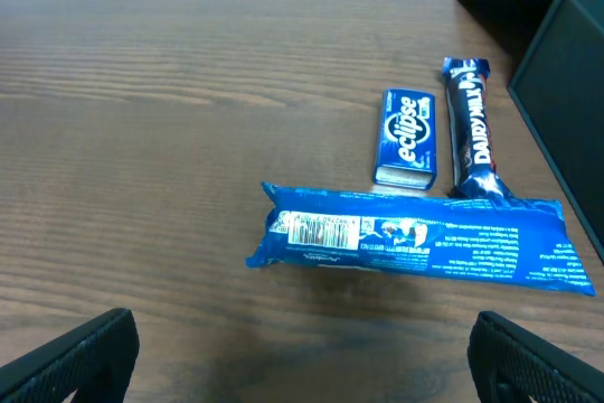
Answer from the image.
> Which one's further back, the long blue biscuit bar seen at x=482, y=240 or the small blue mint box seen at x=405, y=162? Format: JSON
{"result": "small blue mint box"}
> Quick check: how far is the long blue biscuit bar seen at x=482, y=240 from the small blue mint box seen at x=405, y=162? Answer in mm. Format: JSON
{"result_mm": 72}
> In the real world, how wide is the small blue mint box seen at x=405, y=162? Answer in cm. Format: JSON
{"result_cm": 3.7}
